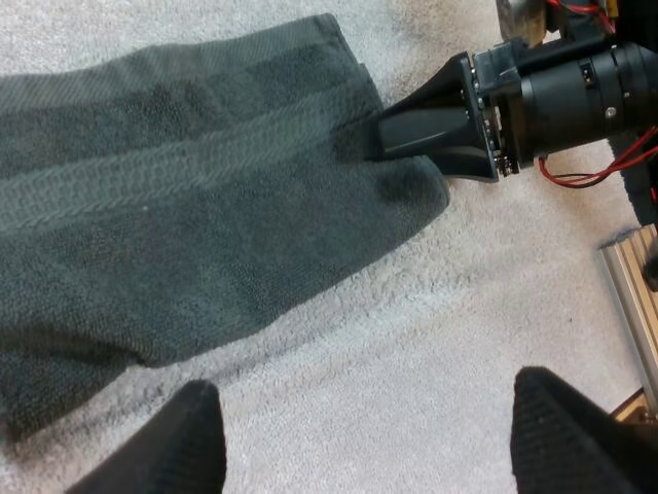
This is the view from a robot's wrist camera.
Operator: nearer the camera? the spot at (527,260) or the spot at (213,221)
Robot: spot at (213,221)
Operator: nearer the camera? the spot at (319,464) or the spot at (367,183)
Robot: spot at (319,464)
Operator: nearer the camera? the spot at (186,180) or the spot at (382,235)
Robot: spot at (186,180)
Operator: From this vantage point, how far off is the spot at (272,90)? Use cm. Just the number.
Robot: 33.4
